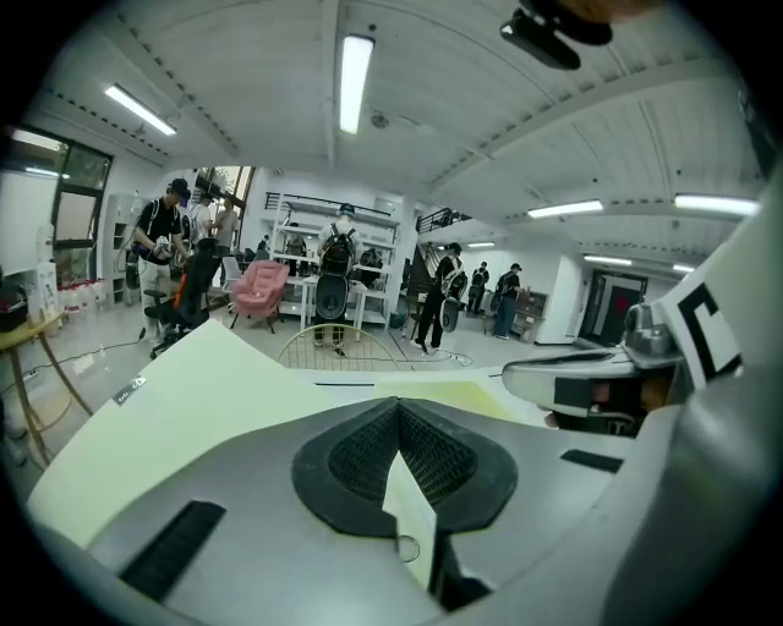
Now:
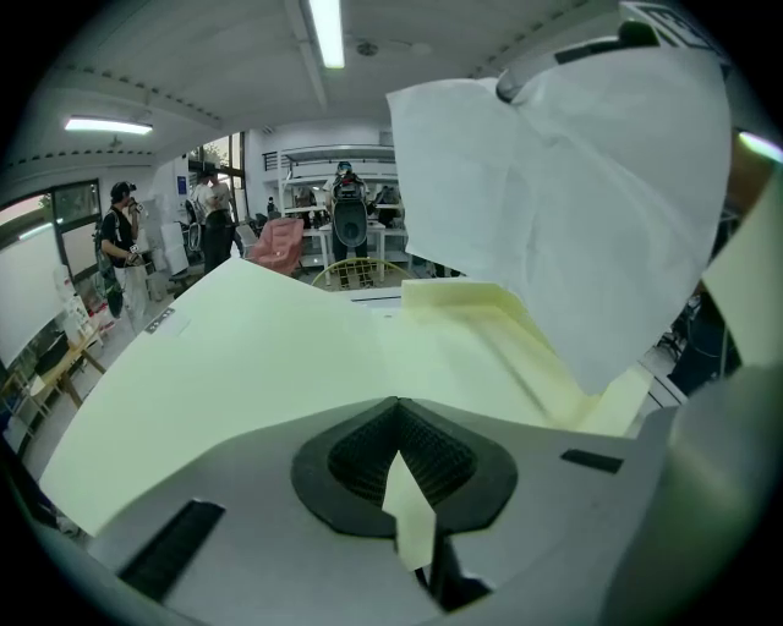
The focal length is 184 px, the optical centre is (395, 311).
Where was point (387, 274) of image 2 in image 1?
[362, 337]
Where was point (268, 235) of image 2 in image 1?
[252, 274]
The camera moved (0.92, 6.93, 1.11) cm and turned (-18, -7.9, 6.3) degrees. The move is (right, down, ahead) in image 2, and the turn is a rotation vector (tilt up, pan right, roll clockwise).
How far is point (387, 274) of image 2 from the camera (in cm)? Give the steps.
Match in image 1: (362, 337)
Lens distortion: small
With the camera's turn undone = (362, 337) rotated by (18, 7.9, -6.3) degrees = (388, 281)
Disparity in y = 281 - 274 = 7 px, too small to triangulate
Depth by eye: about 266.5 cm
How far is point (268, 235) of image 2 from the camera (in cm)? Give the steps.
Match in image 1: (252, 274)
Lens distortion: too large to triangulate
Depth by eye: about 218.6 cm
